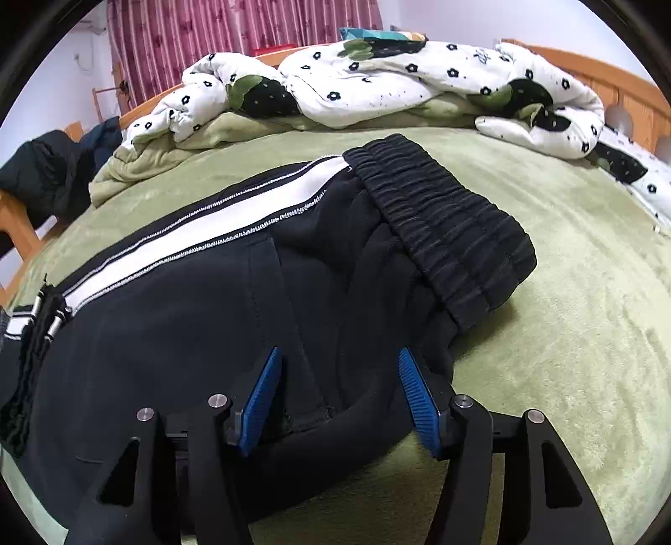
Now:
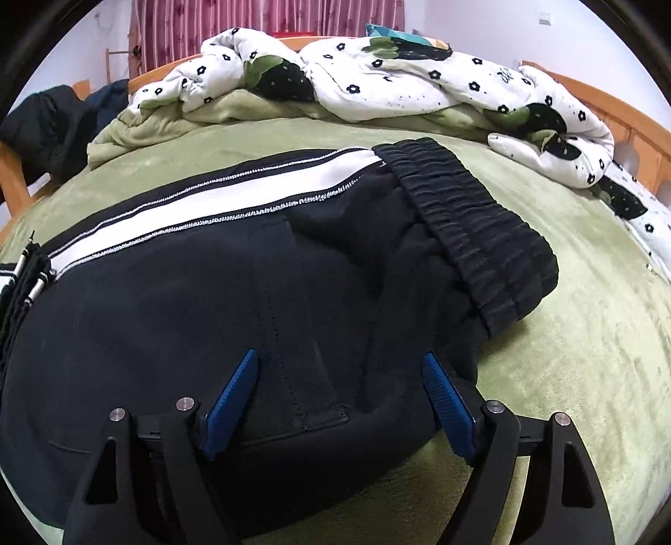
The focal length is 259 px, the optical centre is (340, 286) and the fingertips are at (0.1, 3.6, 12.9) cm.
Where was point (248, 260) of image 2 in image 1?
[239, 278]
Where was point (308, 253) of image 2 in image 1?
[291, 266]
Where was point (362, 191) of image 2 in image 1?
[333, 199]
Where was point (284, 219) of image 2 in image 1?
[268, 236]
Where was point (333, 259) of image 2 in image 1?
[314, 268]
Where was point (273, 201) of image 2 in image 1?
[257, 220]
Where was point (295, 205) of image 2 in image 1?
[277, 221]
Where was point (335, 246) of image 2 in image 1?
[315, 256]
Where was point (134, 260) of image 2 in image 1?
[140, 290]
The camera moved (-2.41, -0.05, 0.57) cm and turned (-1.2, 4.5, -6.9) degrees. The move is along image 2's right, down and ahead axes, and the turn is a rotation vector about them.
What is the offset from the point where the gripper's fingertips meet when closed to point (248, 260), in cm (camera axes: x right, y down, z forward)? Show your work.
Match in image 1: (239, 278)
Lens distortion: too large to triangulate
Estimated depth ~ 14.1 cm
Right of the camera ~ -5.2 cm
Down from the camera ~ -1.5 cm
Offset = (right, down, depth) - fingertips = (-5.2, -1.5, 14.1) - (0.1, 3.6, 12.9) = (-5.3, -5.1, 1.2) cm
Is that point where the fingertips would close? no
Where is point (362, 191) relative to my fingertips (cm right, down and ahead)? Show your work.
Match in image 1: (333, 199)
Lens distortion: small
Corrected for the turn = (333, 199) rotated by (1.2, -4.5, 6.9) degrees = (323, 191)
Shift in x = 323 - 362 = -39 px
Pixels from centre = 323 - 340 = -17 px
Depth = (focal length * move right - pixels from centre * move ahead) / shift = (259 * (-2.41) - (-17) * 0.57) / (-39) = (-624.19 - (-9.69)) / (-39) = -614.5 / (-39) = 15.8 cm
Right of the camera ~ 1.4 cm
Down from the camera ~ -6.0 cm
Offset = (right, down, depth) - fingertips = (1.4, -6.0, 15.8) - (0.1, 3.6, 12.9) = (1.3, -9.6, 2.9) cm
Is that point where the fingertips would close? no
